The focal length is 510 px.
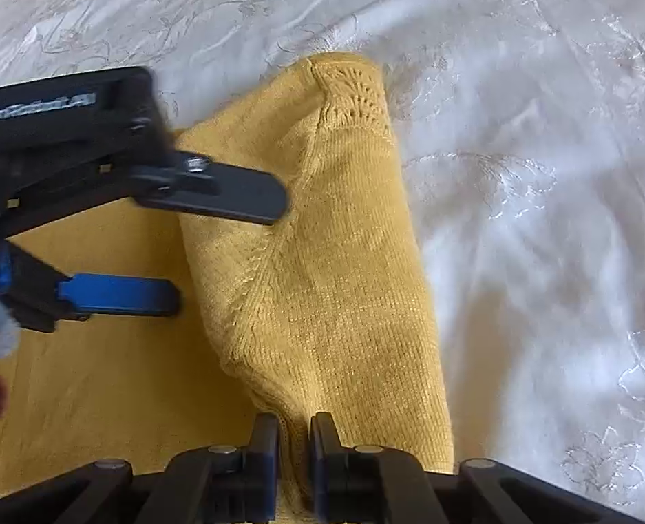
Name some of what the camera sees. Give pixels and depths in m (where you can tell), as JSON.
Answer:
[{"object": "bed", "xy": [594, 147], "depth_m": 0.243}, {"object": "yellow knit garment", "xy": [120, 379], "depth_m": 0.238}, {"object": "folded-over panel", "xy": [325, 269]}]

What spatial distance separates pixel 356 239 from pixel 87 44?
1.358ft

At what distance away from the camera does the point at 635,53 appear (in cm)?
26.6

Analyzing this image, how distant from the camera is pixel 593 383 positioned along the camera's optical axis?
0.600 feet

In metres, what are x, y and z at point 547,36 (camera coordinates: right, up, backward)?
(0.147, 0.150, -0.289)

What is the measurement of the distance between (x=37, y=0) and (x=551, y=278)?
0.729 metres

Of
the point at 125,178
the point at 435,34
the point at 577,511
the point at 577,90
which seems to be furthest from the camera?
the point at 435,34

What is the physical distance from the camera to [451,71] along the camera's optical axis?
0.951ft

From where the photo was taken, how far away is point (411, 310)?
169 millimetres

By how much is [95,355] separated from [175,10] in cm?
33.3

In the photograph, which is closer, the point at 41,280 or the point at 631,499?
the point at 631,499

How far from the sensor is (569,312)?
202 mm

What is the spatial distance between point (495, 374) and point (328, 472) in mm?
119

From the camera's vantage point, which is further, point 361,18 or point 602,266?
point 361,18

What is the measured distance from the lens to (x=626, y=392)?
0.177 meters

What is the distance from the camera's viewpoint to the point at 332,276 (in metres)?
0.177

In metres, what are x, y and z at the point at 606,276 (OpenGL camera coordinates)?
(0.129, -0.004, -0.206)

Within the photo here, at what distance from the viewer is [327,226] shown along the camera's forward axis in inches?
7.36
